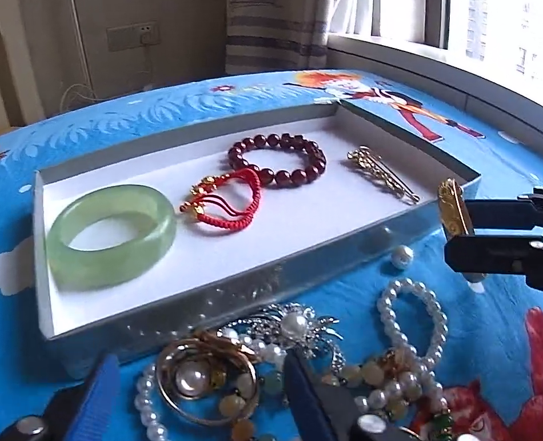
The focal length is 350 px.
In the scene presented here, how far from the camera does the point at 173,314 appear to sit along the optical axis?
132 millimetres

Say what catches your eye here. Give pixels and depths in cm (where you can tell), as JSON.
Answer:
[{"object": "thin gold bangle", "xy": [455, 208]}, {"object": "gold pin brooch", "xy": [380, 174], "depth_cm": 27.0}, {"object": "green jade bangle", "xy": [112, 235]}, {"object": "red cord bracelet", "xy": [223, 200]}, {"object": "grey tray", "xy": [146, 320], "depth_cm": 12.6}, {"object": "loose pearl pendant", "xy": [402, 255], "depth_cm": 18.9}]

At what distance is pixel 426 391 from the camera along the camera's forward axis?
5.02 inches

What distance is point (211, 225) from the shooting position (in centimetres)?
21.3

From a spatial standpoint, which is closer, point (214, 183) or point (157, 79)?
point (214, 183)

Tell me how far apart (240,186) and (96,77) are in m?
1.03

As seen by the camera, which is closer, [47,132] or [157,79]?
[47,132]

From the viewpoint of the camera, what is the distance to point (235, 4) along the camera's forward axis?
0.88m

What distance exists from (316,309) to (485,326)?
0.10 meters

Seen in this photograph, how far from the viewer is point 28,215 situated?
22.5 centimetres

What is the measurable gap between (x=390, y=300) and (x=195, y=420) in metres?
0.11

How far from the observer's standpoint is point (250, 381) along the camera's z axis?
123mm

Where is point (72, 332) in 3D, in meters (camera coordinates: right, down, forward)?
(-0.072, 0.040, 0.109)

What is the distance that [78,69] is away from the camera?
3.115 ft

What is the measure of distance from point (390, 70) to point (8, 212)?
2.260ft

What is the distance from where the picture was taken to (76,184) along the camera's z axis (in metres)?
0.24

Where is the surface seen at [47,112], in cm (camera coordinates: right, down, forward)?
(-71.0, -38.6, 95.9)

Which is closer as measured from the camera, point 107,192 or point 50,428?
point 50,428
